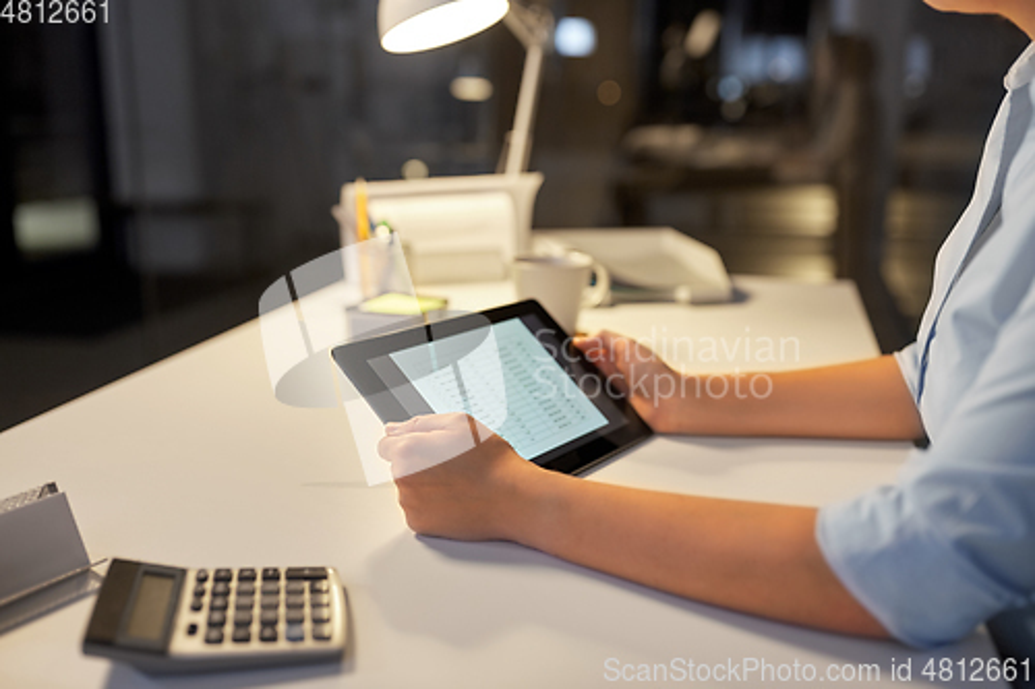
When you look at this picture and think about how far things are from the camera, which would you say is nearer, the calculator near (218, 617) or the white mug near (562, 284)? the calculator
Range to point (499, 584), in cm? 71.9 cm
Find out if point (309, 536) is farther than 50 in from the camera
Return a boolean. false
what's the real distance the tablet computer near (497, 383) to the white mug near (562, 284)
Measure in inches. 13.2 in
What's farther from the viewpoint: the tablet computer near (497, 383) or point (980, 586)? the tablet computer near (497, 383)
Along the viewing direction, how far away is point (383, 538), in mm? 769 mm
